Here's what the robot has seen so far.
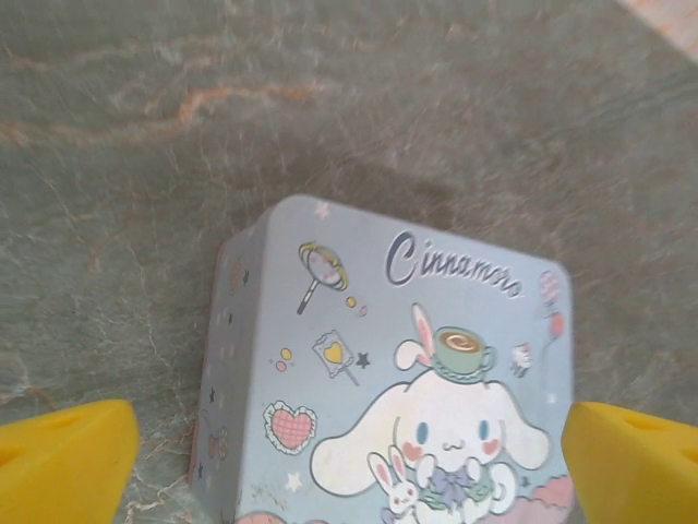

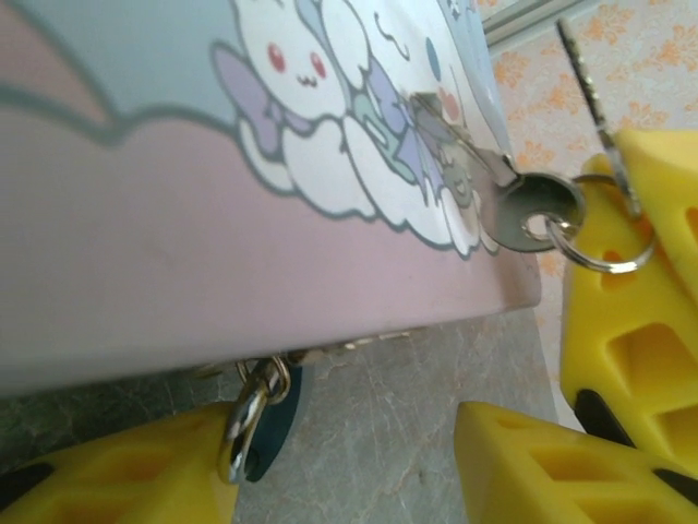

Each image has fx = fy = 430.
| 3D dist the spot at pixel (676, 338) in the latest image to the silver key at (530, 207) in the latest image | 30 millimetres. |
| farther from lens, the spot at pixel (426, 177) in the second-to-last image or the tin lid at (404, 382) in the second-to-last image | The spot at pixel (426, 177) in the second-to-last image. |
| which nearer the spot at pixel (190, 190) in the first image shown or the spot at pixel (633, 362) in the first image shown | The spot at pixel (190, 190) in the first image shown. |
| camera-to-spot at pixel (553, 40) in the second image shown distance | 578 millimetres. |
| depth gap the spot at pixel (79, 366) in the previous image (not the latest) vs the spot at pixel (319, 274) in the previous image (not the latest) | 23 millimetres. |
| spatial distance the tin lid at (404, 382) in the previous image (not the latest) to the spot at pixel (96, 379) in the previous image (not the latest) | 126 millimetres. |
